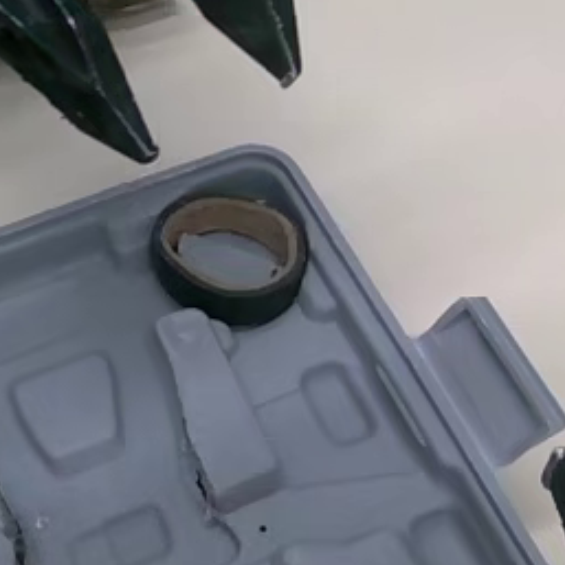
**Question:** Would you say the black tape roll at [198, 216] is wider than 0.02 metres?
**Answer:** Yes.

